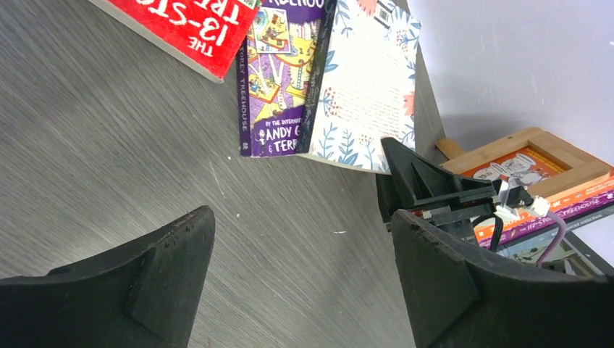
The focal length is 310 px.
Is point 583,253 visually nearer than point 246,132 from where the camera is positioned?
No

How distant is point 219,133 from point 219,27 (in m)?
0.087

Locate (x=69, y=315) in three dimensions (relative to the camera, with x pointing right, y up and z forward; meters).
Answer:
(-0.045, -0.026, 0.058)

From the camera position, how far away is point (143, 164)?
0.238m

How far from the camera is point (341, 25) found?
0.310 metres

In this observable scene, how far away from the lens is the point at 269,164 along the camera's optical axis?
12.68 inches

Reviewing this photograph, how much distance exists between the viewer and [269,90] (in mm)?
288

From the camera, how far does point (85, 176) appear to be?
213 mm

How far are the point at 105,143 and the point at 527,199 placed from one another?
417mm

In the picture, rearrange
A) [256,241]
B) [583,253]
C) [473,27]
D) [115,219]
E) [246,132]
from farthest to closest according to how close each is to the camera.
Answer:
[473,27] → [583,253] → [256,241] → [246,132] → [115,219]

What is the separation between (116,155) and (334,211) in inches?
9.95

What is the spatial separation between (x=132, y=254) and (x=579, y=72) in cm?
58.7

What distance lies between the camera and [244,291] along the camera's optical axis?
313 mm

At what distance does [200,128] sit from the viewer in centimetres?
26.7

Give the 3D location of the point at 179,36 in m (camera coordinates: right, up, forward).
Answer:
(-0.091, 0.100, 0.223)

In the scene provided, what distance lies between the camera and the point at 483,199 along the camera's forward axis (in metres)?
0.318

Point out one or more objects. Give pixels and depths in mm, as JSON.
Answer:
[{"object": "purple book", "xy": [279, 80], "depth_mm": 294}]

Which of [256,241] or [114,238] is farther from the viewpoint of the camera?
[256,241]
